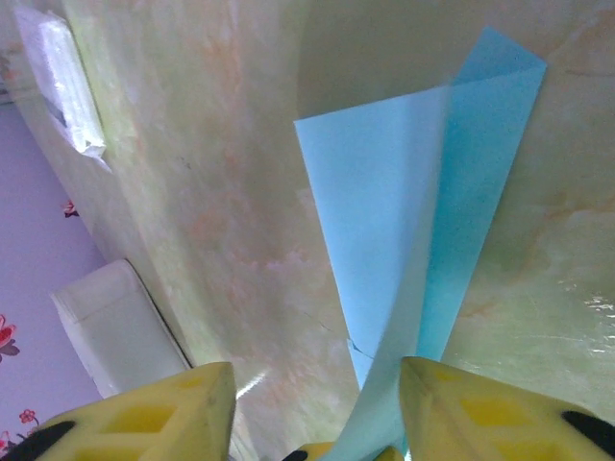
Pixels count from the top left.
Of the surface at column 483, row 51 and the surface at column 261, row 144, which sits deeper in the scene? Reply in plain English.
The surface at column 261, row 144 is more distant.

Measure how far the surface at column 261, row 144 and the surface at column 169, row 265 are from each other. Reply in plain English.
I'd say 230 millimeters.

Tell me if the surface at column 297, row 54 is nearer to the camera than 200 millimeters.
Yep.

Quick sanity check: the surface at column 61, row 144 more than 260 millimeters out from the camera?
Yep.

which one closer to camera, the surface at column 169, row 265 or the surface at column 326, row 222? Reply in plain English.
The surface at column 326, row 222 sits closer.

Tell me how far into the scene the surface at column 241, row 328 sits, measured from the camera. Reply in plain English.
Approximately 282 millimeters.

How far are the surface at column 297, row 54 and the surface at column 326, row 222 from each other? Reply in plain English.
Around 61 millimeters, point to point.

